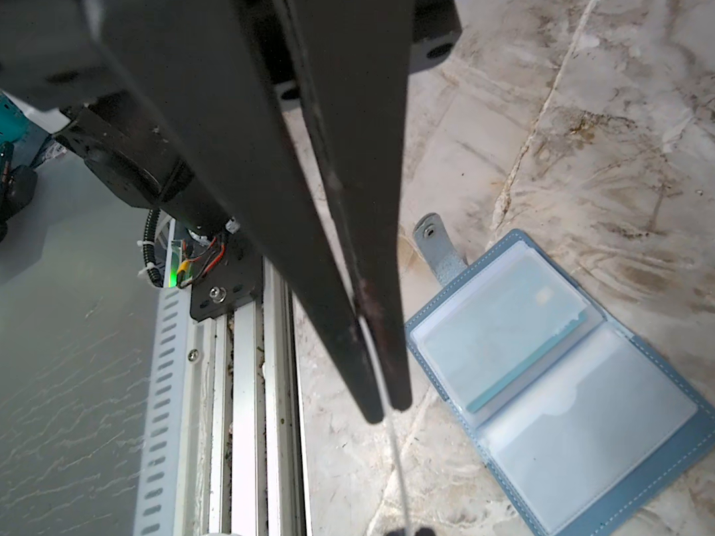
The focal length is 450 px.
Q1. How wide does the card holder measure?
(A) 0.172 m
(B) 0.100 m
(C) 0.059 m
A1. B

